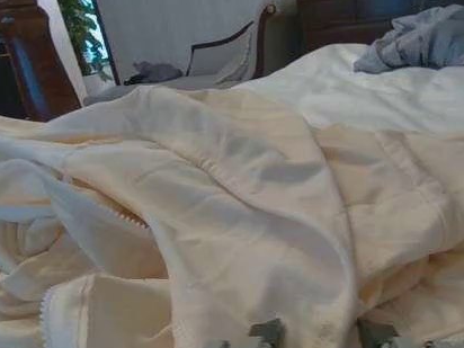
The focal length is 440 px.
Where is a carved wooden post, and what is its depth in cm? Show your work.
Pixel: (21, 24)
Edges: (6, 42), (49, 25)
Size in pixels = √((49 − 6)² + (42 − 25)²) = 46 px
Real size ≈ 7.9 cm
Depth = focal length × real size / size in pixels = 440 × 7.9 / 46 = 75.6 cm
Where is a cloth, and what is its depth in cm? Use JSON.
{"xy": [454, 35], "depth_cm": 99.0}
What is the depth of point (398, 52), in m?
1.012
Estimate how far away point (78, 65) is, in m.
5.040
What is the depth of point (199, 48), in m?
3.836
